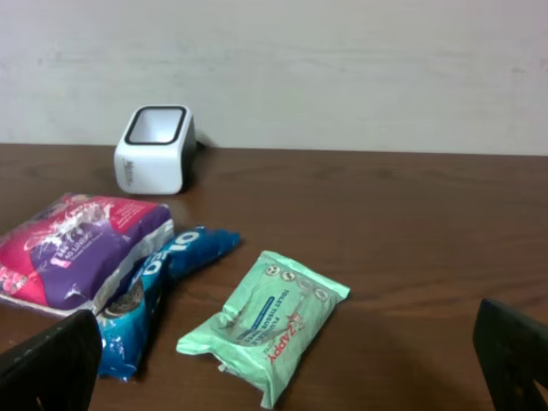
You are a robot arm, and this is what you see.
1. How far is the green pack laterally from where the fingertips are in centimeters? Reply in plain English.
1.5 cm to the left to line up with the green pack.
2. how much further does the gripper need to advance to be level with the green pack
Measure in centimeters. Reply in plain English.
Around 12.4 cm forward.
